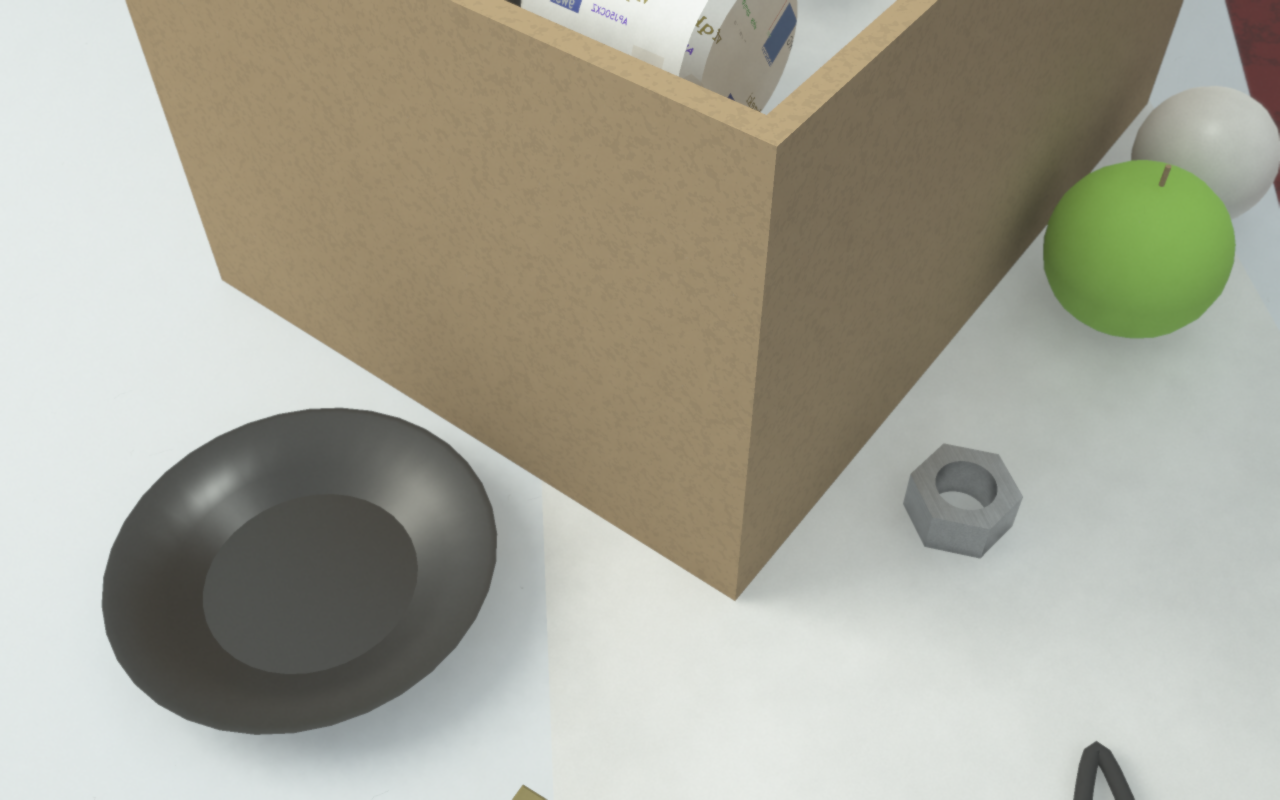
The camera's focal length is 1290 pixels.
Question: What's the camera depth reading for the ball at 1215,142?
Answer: about 59.4 centimeters

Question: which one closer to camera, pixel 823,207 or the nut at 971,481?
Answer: pixel 823,207

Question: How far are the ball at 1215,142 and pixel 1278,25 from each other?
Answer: about 161.8 centimeters

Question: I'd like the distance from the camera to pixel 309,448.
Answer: about 53.7 centimeters

